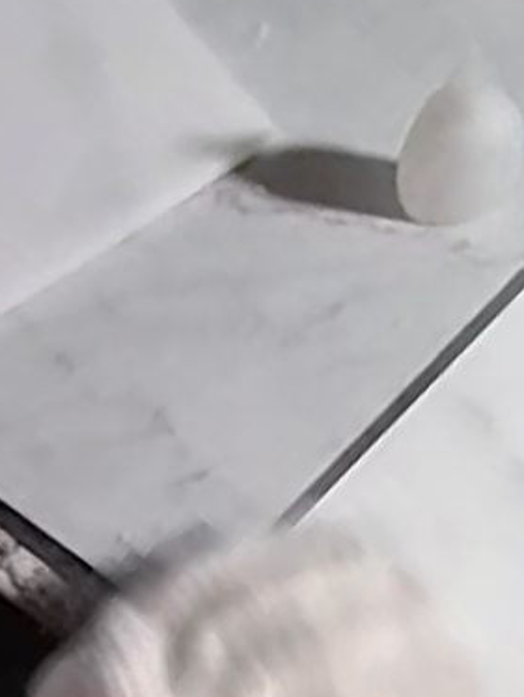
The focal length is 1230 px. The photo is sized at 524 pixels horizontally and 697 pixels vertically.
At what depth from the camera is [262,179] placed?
0.465 meters

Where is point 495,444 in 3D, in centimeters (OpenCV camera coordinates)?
(7.8, 3.2, 41.1)

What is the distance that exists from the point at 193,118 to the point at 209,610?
20.3cm

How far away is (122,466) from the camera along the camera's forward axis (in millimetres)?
425

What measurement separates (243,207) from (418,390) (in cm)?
9.7

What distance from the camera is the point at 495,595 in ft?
1.280

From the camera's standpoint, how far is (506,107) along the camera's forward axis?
1.320 feet

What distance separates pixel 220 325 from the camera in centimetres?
44.4

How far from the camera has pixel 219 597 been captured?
1.148 feet

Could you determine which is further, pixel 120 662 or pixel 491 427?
pixel 491 427

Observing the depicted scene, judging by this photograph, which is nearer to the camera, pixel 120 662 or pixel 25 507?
pixel 120 662

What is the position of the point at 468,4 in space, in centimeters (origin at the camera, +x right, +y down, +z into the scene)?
(8.2, -13.7, 48.4)

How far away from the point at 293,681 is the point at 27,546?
0.454ft

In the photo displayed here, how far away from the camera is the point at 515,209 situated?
45.2 centimetres

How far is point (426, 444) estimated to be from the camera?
41.2 centimetres

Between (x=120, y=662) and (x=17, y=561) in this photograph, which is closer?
(x=120, y=662)

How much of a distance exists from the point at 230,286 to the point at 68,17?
0.431 ft

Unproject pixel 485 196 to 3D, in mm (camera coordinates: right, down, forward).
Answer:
(79, -53, 428)

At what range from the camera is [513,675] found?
38.0cm

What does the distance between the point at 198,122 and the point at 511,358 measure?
151 mm

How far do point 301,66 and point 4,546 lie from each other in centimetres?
21.1
